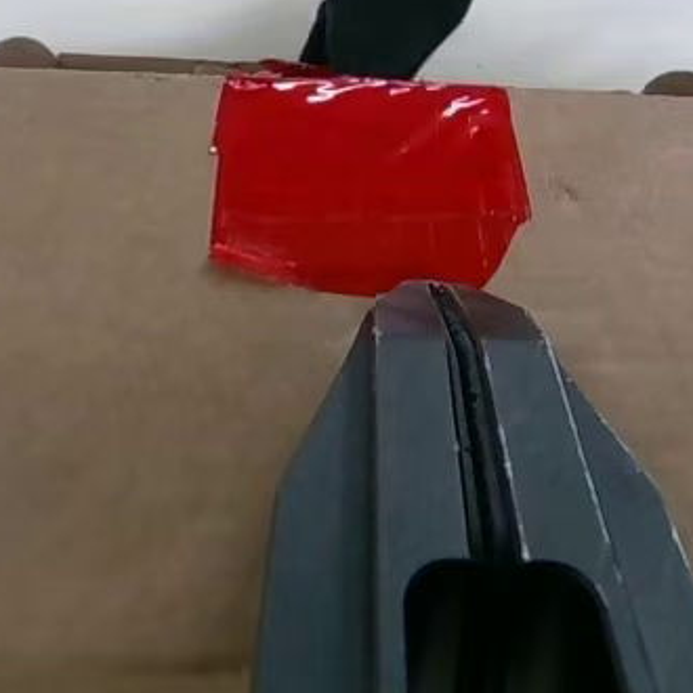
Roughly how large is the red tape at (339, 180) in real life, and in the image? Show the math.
Real span ≈ 4.5 cm
Edges: (217, 166), (530, 204)
Span in pixels = √((530 - 217)² + (204 - 166)²) = 315 px
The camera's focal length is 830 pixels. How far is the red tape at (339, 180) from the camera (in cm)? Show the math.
Depth = focal length · real span / span in pixels = 830 · 4.5 / 315 = 11.9 cm
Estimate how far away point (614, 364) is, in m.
0.10
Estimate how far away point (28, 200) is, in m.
0.12
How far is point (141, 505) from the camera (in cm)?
8.7
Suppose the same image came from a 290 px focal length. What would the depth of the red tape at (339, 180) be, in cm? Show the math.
Depth = focal length · real span / span in pixels = 290 · 4.5 / 315 = 4.1 cm
